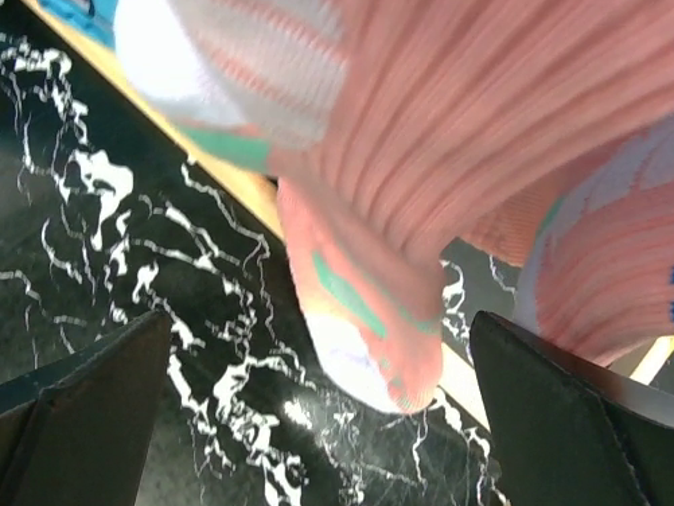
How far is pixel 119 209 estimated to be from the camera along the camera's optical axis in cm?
30.4

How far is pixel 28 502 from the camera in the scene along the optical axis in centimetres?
7.8

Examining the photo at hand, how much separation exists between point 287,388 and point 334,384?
1.09 inches

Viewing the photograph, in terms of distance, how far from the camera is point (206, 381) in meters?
0.299

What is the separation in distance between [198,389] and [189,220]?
9.8 centimetres

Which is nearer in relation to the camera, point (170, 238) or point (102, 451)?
point (102, 451)

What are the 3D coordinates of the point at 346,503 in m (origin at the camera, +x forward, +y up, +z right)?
(0.303, -0.145, 0.005)

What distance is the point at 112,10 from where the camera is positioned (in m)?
0.210

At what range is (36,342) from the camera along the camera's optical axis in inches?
11.34

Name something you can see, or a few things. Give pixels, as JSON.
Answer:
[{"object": "salmon-pink sock", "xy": [536, 104]}]

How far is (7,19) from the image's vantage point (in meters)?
0.308

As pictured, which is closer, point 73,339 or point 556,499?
point 556,499

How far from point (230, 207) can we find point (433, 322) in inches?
7.13

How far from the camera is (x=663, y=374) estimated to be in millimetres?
344

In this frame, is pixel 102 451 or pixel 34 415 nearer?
pixel 34 415

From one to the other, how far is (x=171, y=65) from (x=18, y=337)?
24.1 centimetres

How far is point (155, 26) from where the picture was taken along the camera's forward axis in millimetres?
109

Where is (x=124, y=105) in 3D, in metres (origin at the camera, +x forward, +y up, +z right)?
(0.312, 0.088, -0.127)
